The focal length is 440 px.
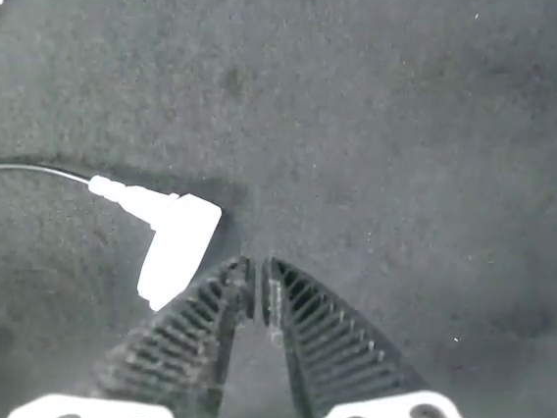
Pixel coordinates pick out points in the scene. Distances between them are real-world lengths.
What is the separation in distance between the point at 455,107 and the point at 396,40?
0.04 m

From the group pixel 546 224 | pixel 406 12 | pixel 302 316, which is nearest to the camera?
pixel 302 316

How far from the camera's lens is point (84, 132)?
213 mm

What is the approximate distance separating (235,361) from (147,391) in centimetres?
17.7

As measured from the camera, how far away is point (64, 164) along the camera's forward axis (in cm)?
21.8

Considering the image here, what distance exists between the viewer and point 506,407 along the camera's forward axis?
0.848 ft

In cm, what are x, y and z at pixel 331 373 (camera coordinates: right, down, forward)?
(1.0, 3.2, 8.7)

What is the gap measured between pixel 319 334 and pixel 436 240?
148mm

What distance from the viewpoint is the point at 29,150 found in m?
0.22

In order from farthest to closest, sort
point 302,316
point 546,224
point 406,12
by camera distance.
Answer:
point 546,224
point 406,12
point 302,316

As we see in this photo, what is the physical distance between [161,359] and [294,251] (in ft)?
0.47

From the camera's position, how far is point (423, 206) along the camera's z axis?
0.22 meters

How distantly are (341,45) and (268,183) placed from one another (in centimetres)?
7.2

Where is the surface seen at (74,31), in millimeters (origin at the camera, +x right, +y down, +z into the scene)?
(-90, -78, 198)

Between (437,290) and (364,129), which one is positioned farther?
(437,290)

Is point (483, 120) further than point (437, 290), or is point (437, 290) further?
point (437, 290)

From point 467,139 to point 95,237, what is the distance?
189 mm

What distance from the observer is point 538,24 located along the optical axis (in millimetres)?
192

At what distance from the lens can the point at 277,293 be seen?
11.5 cm

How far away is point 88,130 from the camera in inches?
8.35

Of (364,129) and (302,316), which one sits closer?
(302,316)

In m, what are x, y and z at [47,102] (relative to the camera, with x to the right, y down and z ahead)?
(-0.106, -0.049, 0.208)

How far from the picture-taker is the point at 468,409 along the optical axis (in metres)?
0.26
